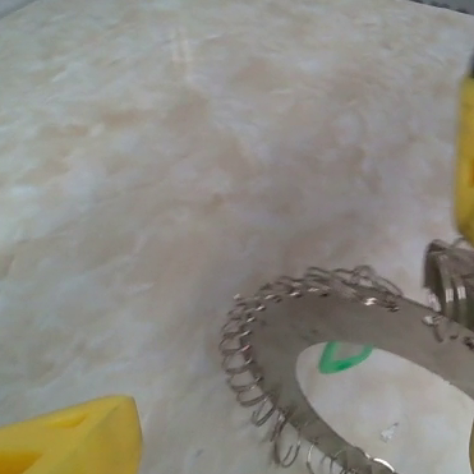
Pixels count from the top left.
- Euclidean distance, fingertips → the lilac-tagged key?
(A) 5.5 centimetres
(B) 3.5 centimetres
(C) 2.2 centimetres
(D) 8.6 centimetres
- A
